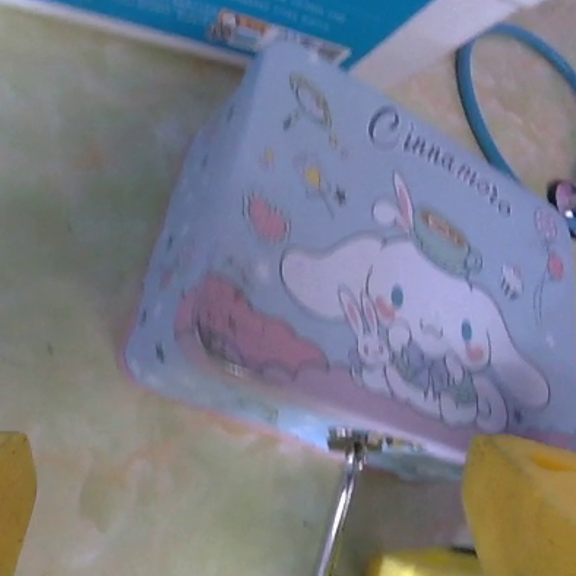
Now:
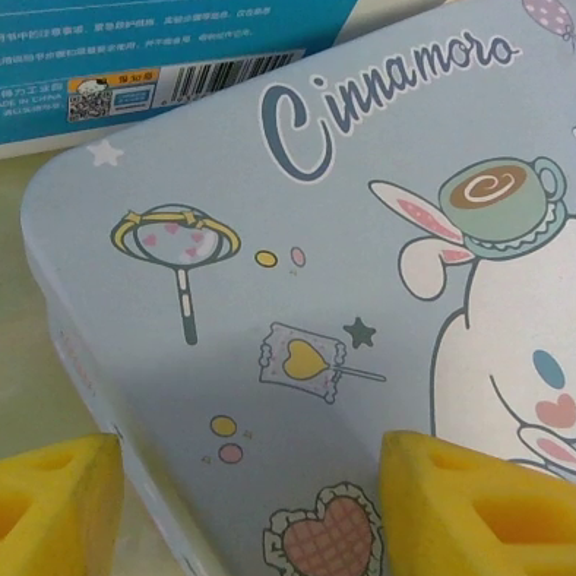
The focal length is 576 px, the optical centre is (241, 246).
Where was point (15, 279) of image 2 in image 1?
[136, 116]
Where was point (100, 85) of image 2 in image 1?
[234, 21]
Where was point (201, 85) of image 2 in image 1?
hidden
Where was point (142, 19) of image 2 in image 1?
out of view
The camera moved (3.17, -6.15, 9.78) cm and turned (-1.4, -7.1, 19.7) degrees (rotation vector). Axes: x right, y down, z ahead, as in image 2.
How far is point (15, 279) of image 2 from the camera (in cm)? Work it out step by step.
Same point in image 1: (136, 116)
Lens distortion: small
With the camera's turn undone = (136, 116) rotated by (1.4, 7.1, -19.7) degrees = (167, 134)
Parallax in x = 167 - 15 = 152 px
Pixels from centre = 167 - 241 = -74 px
Depth = (focal length × move right - pixels from centre × move ahead) / parallax = (576 × 3.17 - (-74) × 9.78) / 152 = (1825.92 - (-723.72)) / 152 = 2549.64 / 152 = 16.8 cm
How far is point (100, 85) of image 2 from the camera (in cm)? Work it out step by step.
Same point in image 1: (234, 21)
Lens distortion: small
With the camera's turn undone = (234, 21) rotated by (1.4, 7.1, -19.7) degrees = (226, 9)
Parallax in x = 226 - 100 = 126 px
Pixels from centre = 226 - 241 = -15 px
Depth = (focal length × move right - pixels from centre × move ahead) / parallax = (576 × 3.17 - (-15) × 9.78) / 126 = (1825.92 - (-146.7)) / 126 = 1972.62 / 126 = 15.7 cm
